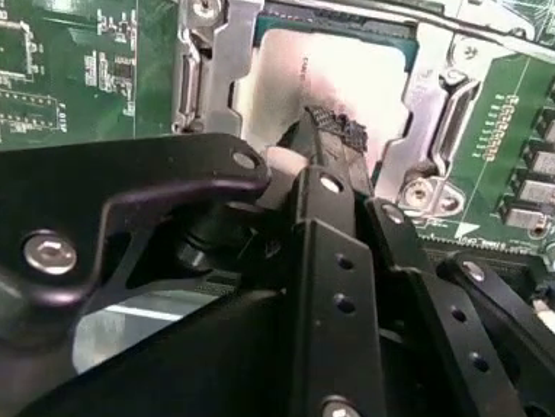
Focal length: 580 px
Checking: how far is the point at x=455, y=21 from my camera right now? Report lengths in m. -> 0.146 m.
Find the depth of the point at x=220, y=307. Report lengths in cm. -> 8.3 cm.
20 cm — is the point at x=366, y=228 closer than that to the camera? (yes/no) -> Yes.
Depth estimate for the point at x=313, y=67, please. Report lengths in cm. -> 15.1 cm.
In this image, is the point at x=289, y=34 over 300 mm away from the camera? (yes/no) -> No.
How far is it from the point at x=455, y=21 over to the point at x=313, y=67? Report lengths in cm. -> 3.9 cm.
